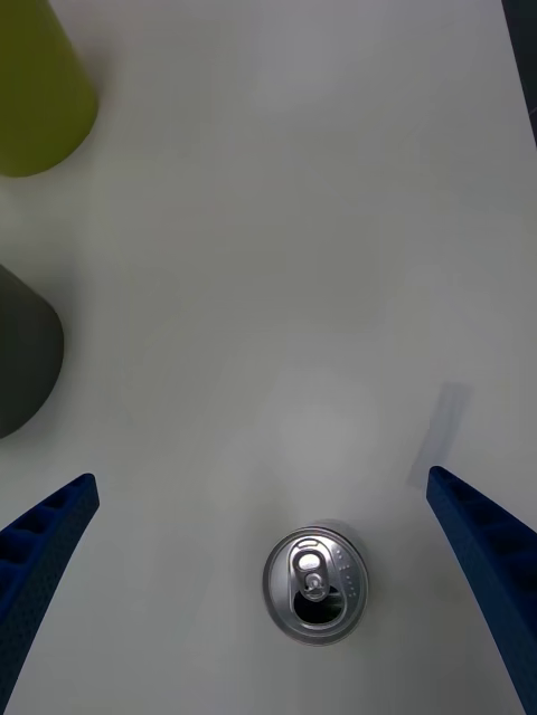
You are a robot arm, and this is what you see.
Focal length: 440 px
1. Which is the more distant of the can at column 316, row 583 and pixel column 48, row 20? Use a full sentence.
Checking the can at column 316, row 583 against pixel column 48, row 20, the farther from the camera turns out to be pixel column 48, row 20.
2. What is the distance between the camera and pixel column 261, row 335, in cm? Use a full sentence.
The estimated depth of pixel column 261, row 335 from the camera is 36.5 cm.
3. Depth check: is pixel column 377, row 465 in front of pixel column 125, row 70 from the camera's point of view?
Yes
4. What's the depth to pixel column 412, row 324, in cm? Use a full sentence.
From where the picture was taken, pixel column 412, row 324 is about 34.1 cm away.
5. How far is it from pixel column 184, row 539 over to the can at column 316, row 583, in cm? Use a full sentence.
Pixel column 184, row 539 and the can at column 316, row 583 are 14.8 cm apart.
